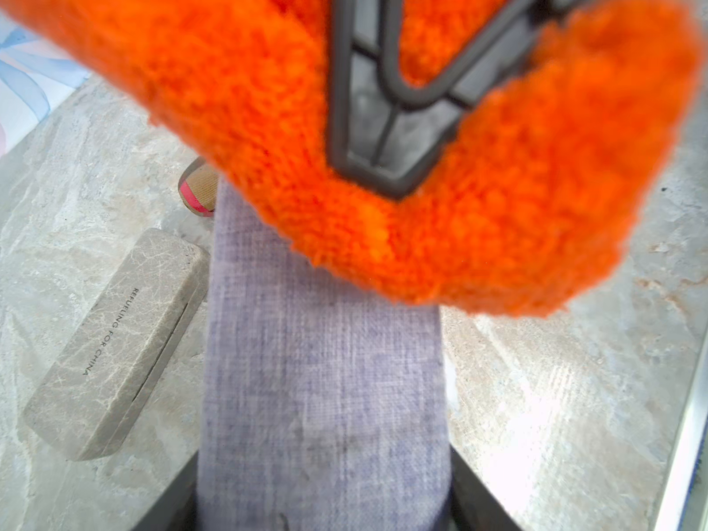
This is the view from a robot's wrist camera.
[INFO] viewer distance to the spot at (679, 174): 25.7 centimeters
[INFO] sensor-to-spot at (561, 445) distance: 19.2 centimeters
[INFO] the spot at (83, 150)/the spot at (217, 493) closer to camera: the spot at (217, 493)
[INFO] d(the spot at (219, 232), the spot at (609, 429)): 24.5 centimeters
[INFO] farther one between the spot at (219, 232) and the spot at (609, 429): the spot at (609, 429)
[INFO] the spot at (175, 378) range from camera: 22.5 centimeters
